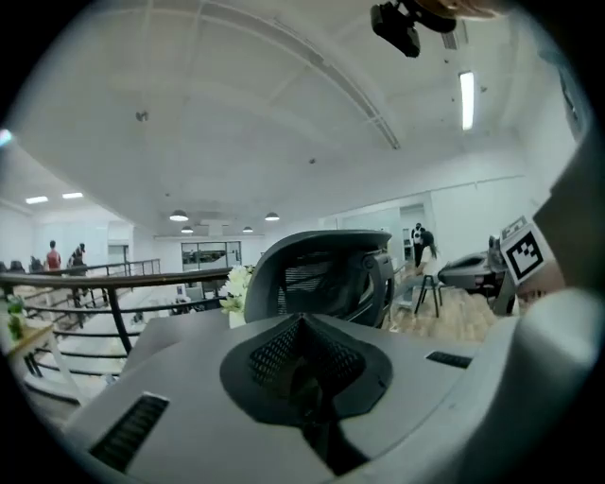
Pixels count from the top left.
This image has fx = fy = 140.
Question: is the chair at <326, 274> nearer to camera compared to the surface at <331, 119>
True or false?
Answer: True

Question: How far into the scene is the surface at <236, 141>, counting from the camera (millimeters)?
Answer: 2313

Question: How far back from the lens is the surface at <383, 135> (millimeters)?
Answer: 2256

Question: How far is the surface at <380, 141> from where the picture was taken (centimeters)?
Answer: 262.2

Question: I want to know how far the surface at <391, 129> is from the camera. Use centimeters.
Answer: 210.0

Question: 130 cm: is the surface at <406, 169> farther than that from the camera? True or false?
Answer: True

